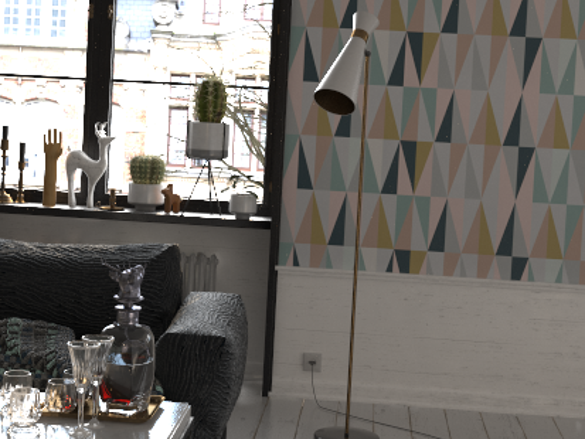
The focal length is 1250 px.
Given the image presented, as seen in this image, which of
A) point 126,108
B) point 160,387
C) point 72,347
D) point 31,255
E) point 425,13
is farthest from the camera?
point 126,108

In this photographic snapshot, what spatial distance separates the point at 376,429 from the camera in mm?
5277

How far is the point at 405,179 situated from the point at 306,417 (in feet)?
3.74

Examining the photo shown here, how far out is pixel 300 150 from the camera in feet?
18.6

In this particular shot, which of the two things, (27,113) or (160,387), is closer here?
(160,387)

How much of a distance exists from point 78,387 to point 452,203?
2855 millimetres

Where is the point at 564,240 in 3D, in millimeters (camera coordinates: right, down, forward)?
(1210, 89, 5621)

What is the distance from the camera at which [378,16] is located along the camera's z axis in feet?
18.3

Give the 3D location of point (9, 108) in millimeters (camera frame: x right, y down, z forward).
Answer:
(-8444, -3315, 37062)

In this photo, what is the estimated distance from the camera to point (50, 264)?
15.3ft

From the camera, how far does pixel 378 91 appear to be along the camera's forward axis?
5609 millimetres

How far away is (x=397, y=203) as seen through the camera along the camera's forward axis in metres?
5.66

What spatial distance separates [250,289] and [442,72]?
1391 mm

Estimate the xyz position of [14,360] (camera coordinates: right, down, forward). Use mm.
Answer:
(-937, 474, 4247)

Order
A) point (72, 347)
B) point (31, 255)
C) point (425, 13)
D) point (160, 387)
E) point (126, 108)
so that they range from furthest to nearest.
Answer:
point (126, 108) > point (425, 13) > point (31, 255) > point (160, 387) > point (72, 347)

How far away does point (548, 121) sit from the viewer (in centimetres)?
558

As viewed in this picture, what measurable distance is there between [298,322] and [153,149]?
31.5 m

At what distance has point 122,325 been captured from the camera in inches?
131

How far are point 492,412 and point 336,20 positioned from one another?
6.20 ft

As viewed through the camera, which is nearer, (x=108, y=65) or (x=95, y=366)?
(x=95, y=366)

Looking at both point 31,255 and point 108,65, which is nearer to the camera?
point 31,255

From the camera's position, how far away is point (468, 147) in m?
5.61

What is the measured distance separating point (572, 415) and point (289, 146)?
68.5 inches
